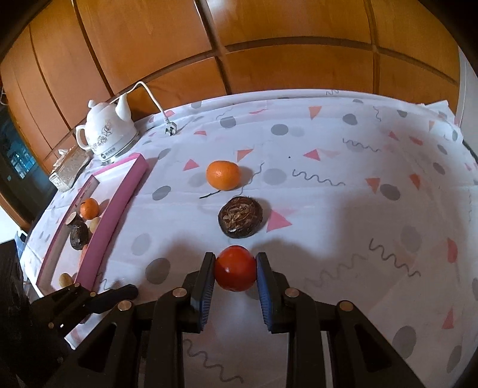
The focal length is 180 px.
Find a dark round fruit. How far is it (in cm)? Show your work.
Position in the image: (240, 217)
Edges: (224, 233), (257, 201)
Apparent size = √((257 - 224)² + (233 - 201)²) = 46 px
Real size ≈ 4.3 cm
Depth = focal length · real size / apparent size = 180 · 4.3 / 46 = 16.8 cm
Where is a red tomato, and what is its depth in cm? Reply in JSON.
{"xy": [235, 269], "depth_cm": 10.6}
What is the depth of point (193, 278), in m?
0.091
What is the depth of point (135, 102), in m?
0.439
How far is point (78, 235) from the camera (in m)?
0.206
